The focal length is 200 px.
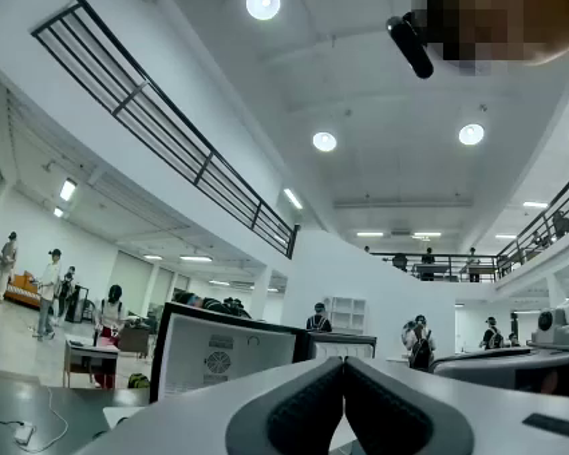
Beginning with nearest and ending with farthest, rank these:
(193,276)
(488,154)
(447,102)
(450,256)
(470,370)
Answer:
(470,370) → (447,102) → (488,154) → (450,256) → (193,276)

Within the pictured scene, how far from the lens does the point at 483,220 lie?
4277 mm

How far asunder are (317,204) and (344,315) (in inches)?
129.81

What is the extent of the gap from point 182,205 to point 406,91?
4.132 metres

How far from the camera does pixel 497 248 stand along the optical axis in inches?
160.46

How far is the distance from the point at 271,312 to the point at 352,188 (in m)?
3.977

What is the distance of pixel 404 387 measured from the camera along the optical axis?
5.3 centimetres

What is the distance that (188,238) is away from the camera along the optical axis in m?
4.086

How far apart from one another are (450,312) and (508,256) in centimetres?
290.5

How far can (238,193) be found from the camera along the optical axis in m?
4.115

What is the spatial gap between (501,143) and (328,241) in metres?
4.652

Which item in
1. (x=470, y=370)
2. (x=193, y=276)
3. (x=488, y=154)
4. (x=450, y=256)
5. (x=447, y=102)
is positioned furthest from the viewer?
(x=193, y=276)

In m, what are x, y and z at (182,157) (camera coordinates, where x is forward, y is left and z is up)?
(3.086, 1.579, 1.084)

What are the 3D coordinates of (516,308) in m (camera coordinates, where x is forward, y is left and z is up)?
(2.896, -6.145, -2.053)

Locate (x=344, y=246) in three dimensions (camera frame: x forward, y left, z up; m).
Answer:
(4.718, -1.441, -0.458)

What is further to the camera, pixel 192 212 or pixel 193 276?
pixel 193 276

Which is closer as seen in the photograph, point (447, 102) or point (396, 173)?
point (447, 102)

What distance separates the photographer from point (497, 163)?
2.985 metres

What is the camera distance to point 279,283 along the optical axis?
4.973 m

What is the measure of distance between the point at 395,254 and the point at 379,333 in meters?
2.724

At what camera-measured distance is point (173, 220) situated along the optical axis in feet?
11.250

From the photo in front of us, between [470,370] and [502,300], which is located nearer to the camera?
[470,370]

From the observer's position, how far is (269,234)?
4554 millimetres
